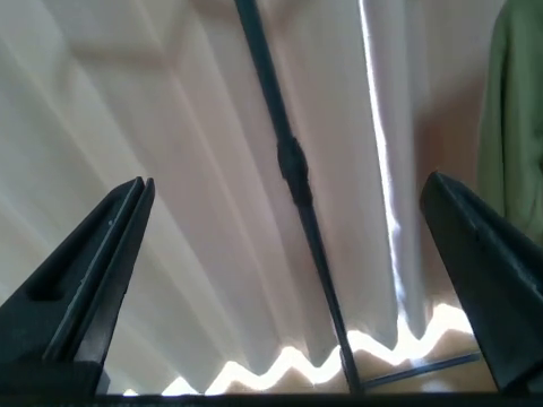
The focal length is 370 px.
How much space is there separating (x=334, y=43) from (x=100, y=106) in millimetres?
352

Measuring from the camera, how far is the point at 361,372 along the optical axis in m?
1.03

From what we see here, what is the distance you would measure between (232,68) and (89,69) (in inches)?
7.76

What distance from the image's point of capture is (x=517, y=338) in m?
0.10

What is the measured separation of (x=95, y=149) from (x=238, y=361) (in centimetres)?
74.1

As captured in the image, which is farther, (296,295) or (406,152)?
(296,295)

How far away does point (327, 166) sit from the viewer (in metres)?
0.70

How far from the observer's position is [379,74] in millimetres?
555

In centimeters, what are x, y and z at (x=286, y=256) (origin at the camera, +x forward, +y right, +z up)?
(79.7, 3.1, -11.2)

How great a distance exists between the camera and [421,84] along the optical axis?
1.971ft

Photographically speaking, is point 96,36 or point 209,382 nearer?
point 96,36

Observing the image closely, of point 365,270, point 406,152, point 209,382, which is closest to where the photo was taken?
point 406,152

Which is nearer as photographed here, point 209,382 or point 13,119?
point 13,119

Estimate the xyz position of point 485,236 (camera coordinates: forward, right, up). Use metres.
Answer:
(0.122, 0.069, -0.011)

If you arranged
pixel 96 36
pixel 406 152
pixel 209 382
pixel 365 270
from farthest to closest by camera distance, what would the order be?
1. pixel 209 382
2. pixel 365 270
3. pixel 406 152
4. pixel 96 36

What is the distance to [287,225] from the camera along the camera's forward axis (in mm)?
755

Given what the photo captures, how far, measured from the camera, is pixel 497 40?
50.2 cm

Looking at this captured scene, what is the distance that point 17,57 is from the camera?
0.49m

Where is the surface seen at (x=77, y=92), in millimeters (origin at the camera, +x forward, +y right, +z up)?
(519, -279, 160)

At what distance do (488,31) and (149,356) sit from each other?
1031 mm

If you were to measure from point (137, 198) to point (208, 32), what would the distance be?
430 mm

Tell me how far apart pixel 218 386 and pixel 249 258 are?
53.6 centimetres

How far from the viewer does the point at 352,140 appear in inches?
25.09
